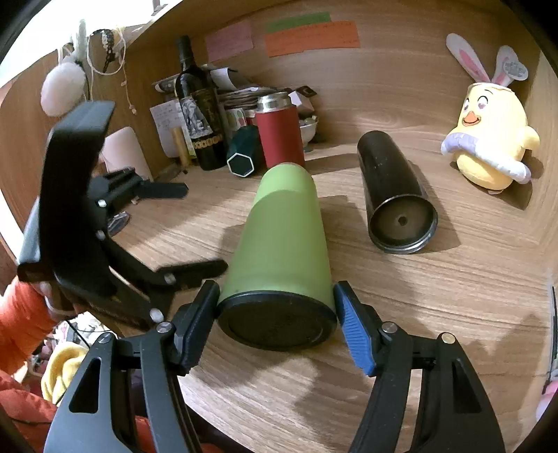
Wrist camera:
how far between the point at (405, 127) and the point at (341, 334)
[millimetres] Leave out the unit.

412

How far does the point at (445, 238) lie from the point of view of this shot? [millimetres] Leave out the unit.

174

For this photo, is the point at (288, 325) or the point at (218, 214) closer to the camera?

point at (288, 325)

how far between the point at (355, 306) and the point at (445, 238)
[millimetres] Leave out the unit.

168

